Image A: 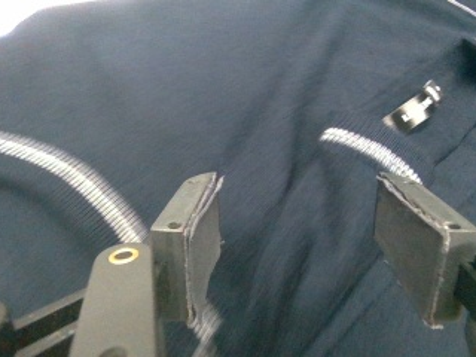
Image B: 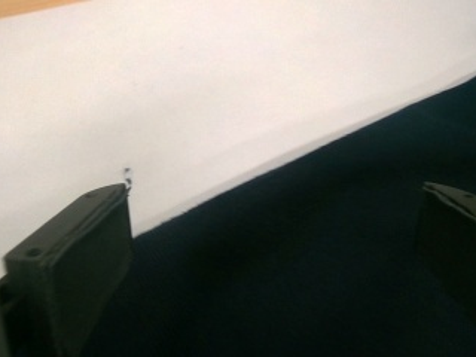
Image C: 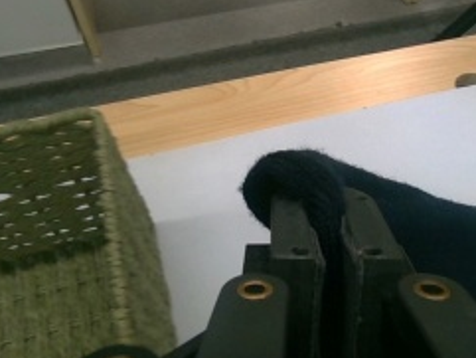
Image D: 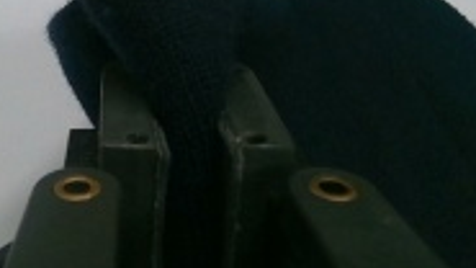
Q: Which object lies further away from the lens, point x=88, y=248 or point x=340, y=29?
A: point x=340, y=29
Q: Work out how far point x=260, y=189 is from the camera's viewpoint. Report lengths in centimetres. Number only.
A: 8.1
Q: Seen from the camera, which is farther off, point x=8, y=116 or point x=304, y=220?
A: point x=8, y=116
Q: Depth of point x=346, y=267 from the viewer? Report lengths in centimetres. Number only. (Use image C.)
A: 8.2
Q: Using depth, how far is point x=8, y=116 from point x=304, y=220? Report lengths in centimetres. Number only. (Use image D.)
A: 15.3
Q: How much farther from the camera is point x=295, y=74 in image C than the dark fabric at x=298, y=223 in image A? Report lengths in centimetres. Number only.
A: 30.6
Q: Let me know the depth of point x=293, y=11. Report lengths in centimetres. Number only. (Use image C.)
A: 157.8
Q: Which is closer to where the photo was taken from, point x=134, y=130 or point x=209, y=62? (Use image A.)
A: point x=134, y=130
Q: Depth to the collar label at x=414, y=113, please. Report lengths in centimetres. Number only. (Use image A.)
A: 20.7
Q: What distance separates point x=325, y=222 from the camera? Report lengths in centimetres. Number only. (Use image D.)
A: 7.0
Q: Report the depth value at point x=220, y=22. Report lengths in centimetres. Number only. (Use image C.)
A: 154.5
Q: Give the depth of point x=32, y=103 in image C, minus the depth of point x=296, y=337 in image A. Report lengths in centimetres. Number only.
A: 119.0
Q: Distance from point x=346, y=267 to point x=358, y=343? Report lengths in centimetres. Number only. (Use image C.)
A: 1.4
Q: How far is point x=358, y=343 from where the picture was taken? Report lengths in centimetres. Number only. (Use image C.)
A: 7.7
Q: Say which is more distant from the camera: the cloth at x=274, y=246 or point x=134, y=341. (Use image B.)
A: cloth at x=274, y=246
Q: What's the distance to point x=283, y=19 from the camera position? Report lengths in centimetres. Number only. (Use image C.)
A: 154.6
